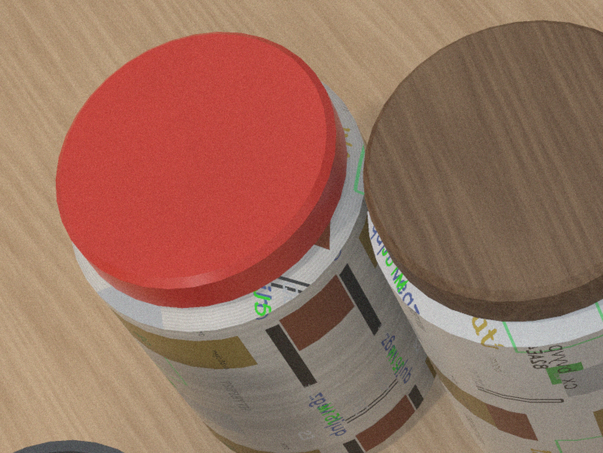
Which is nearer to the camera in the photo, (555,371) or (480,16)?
(555,371)

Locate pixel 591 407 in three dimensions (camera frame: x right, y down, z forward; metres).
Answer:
(0.074, 0.046, 0.506)

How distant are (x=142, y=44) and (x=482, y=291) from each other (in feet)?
0.840

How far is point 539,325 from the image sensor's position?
0.472 meters

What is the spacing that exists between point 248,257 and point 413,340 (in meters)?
0.092

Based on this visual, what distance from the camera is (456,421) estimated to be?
1.922 feet

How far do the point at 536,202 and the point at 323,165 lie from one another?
57mm

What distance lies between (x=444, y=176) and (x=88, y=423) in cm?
18.8

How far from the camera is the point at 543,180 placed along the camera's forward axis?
18.58 inches

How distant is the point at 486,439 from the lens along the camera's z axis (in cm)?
55.2

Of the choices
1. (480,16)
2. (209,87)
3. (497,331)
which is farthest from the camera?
(480,16)

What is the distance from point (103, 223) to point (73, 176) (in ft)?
0.059

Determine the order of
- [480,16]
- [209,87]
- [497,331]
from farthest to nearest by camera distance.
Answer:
1. [480,16]
2. [209,87]
3. [497,331]

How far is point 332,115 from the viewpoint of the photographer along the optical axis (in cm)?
50.3

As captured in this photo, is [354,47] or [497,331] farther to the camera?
[354,47]

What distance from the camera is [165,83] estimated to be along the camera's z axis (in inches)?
20.50

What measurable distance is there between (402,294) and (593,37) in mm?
79

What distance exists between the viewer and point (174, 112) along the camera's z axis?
515 millimetres

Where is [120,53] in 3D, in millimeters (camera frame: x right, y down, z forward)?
(-63, -60, 687)

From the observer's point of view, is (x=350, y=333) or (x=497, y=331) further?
(x=350, y=333)

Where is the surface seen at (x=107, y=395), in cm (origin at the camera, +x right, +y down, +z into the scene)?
(-6.1, 5.3, 62.3)

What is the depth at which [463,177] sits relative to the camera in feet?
1.569

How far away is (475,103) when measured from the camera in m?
0.487
